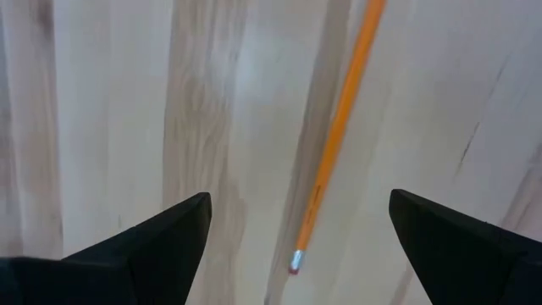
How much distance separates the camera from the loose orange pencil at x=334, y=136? 15.9 cm.
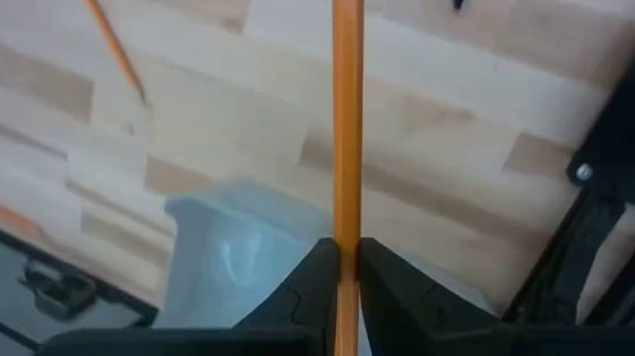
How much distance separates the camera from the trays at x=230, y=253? 37.2 cm.
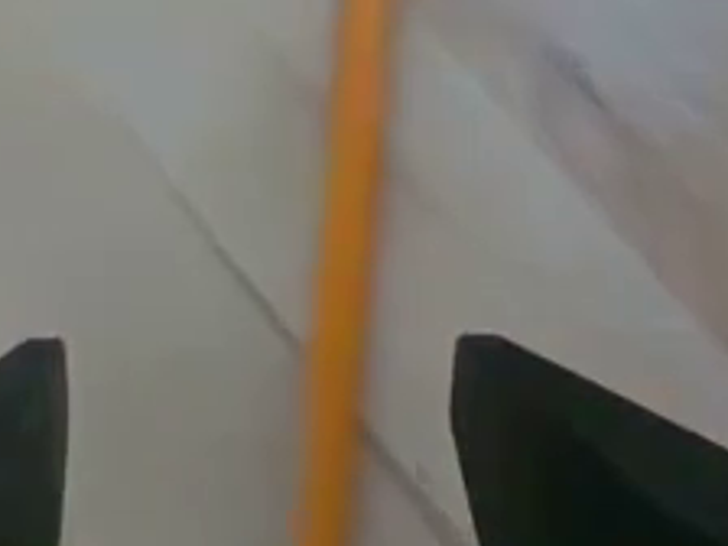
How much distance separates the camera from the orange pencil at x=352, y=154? 15.3 cm.
